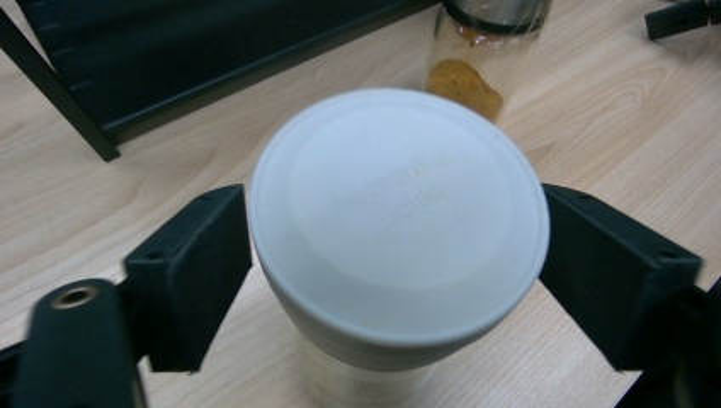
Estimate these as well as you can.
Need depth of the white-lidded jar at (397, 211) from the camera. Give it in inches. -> About 3.3 inches from the camera.
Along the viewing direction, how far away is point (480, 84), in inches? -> The depth is 8.8 inches.
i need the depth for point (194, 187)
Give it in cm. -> 22.9 centimetres.
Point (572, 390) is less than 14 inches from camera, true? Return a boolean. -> true
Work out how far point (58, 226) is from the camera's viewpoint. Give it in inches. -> Approximately 8.3 inches.
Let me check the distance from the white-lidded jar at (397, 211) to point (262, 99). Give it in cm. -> It comes to 22.4 centimetres.
